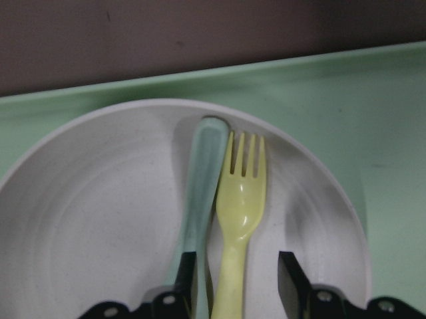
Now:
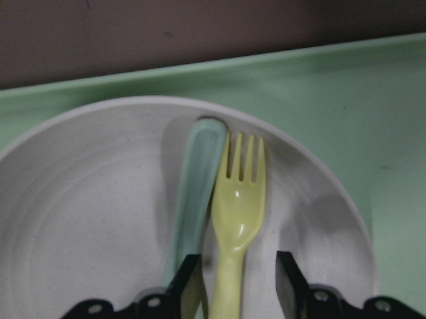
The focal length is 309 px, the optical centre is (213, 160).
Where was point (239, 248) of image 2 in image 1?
[242, 238]
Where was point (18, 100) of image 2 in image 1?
[43, 102]
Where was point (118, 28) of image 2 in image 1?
[135, 37]
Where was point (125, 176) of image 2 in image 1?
[139, 172]
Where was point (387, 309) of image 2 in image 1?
on the gripper
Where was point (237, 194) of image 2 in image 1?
[240, 188]
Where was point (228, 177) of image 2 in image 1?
[232, 173]
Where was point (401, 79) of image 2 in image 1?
[392, 84]
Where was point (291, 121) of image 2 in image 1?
[291, 123]
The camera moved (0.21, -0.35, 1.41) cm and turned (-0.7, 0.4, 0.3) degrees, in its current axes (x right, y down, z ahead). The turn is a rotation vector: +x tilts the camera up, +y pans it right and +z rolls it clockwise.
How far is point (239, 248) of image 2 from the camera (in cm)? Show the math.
Match in image 1: (242, 238)
Lens distortion: small
With the camera's turn undone = (242, 238) rotated by (0.7, -0.4, -0.3) degrees = (240, 234)
Shift in y = 234 - 248 = -14 px
Pixels from centre = 234 - 160 = 74 px
Depth = (focal length * move down - pixels from centre * move ahead) / shift = (309 * (-0.35) - 74 * 1.41) / (-14) = (-108.15 - 104.34) / (-14) = -212.49 / (-14) = 15.2 cm
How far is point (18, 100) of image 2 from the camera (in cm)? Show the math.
Match in image 1: (43, 102)
Lens distortion: small
With the camera's turn undone = (43, 102) rotated by (0.7, -0.4, -0.3) degrees = (39, 99)
Shift in x = 39 - 18 = 21 px
Pixels from centre = 39 - 213 = -174 px
Depth = (focal length * move right - pixels from centre * move ahead) / shift = (309 * 0.21 - (-174) * 1.41) / 21 = (64.89 - (-245.34)) / 21 = 310.23 / 21 = 14.8 cm
